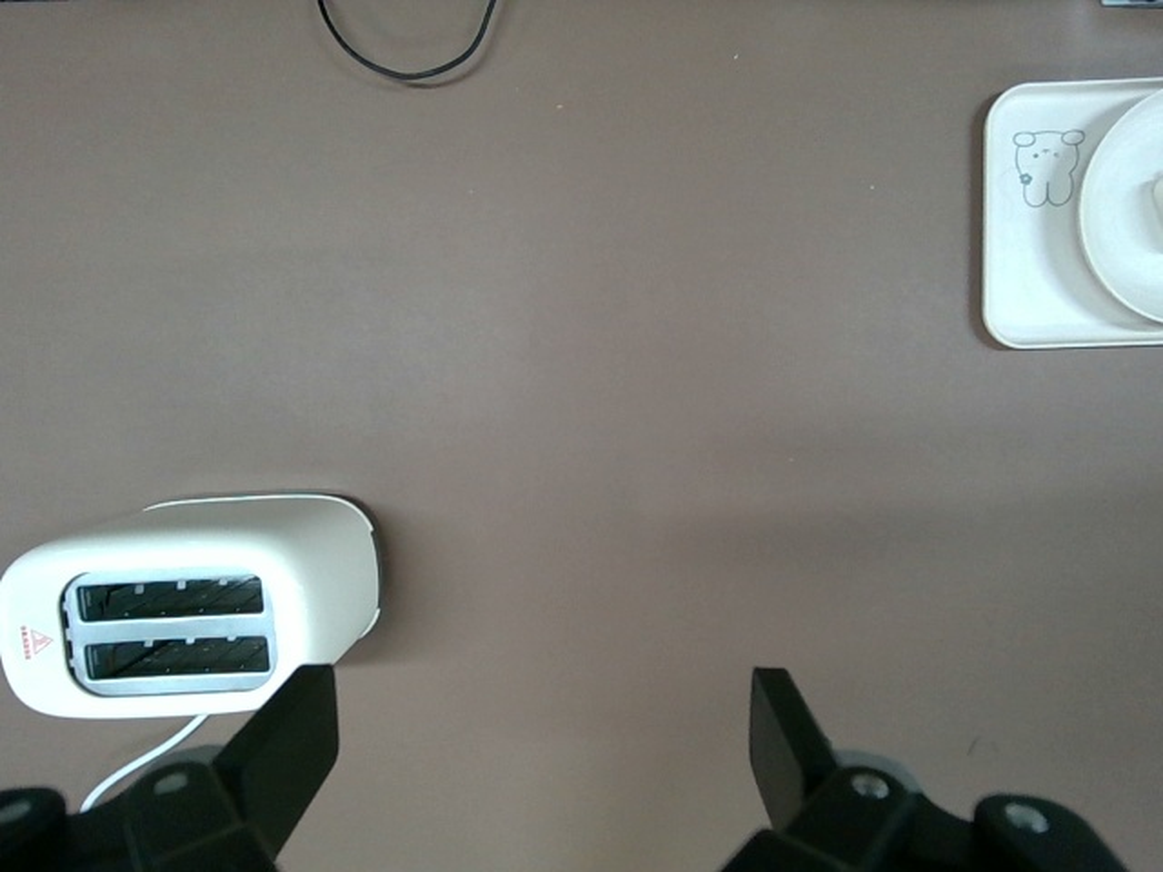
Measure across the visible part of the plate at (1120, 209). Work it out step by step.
Real span: about 15.1 cm
Edges: (1121, 118), (1121, 300)
Span in the image = 300 - 118 = 182 px
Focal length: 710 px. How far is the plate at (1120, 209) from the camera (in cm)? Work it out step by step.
Distance = focal length * real span / span in the image = 710 * 15.1 / 182 = 58.9 cm
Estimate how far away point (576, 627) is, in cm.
63.9
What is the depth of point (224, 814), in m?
0.103
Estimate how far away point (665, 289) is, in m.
0.614
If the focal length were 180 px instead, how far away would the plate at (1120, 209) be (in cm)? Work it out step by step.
Distance = focal length * real span / span in the image = 180 * 15.1 / 182 = 14.9 cm
